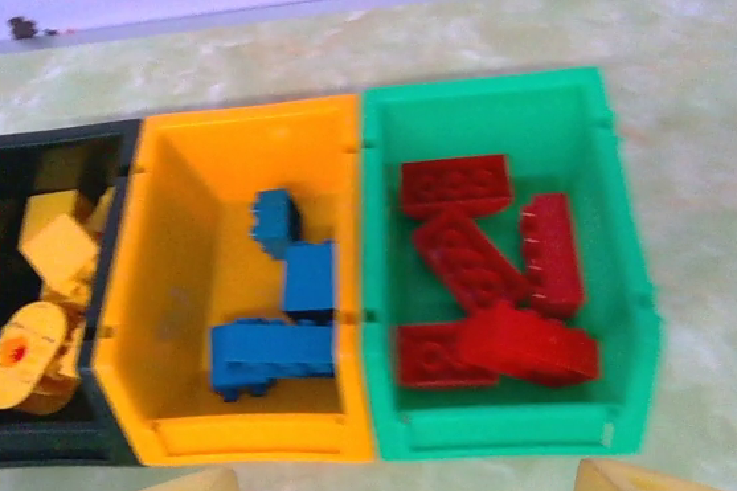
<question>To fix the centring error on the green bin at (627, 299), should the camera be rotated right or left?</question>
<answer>right</answer>
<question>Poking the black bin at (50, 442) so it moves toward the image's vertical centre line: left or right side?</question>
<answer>left</answer>
